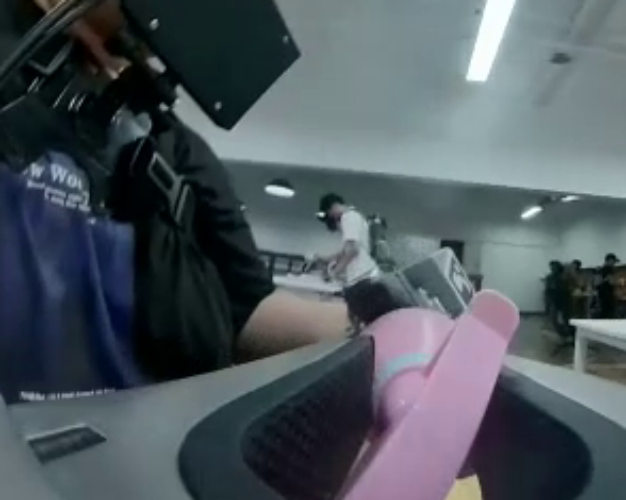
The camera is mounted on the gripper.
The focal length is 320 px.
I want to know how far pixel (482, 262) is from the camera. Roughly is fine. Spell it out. nineteen feet
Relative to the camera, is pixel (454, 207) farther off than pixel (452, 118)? yes
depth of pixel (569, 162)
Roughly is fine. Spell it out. twelve feet
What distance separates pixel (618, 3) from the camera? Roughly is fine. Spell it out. five feet
